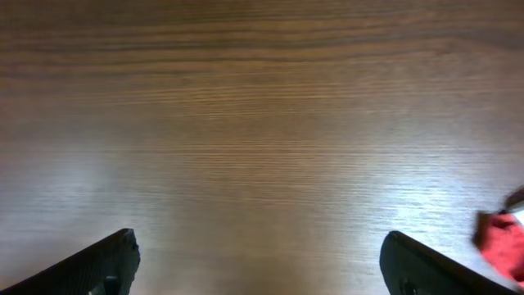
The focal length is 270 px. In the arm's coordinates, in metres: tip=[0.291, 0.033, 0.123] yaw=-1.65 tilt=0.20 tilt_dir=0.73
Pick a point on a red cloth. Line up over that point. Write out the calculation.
Red cloth: pixel (501, 249)
Going straight down, the gripper lands at: (283, 142)
Gap right in the picture ≈ 0.176 m
Gap up in the picture ≈ -0.076 m
Picture right, in the arm's axes = (cos(yaw), sin(yaw)) = (cos(-1.65), sin(-1.65)) = (-0.079, -0.997)
Picture up, in the arm's axes = (-sin(yaw), cos(yaw)) = (0.997, -0.079)
Move = gap right × picture right + gap up × picture up = 0.176 × (-0.079, -0.997) + (-0.076) × (0.997, -0.079) = (-0.090, -0.169) m
Goal = tip + move = (0.291, 0.033) + (-0.090, -0.169) = (0.201, -0.136) m
Length of the move = √((-0.090)² + (-0.169)²) = 0.191 m
Lined up already (within 0.02 m)? 0.191 ≥ 0.02, so no
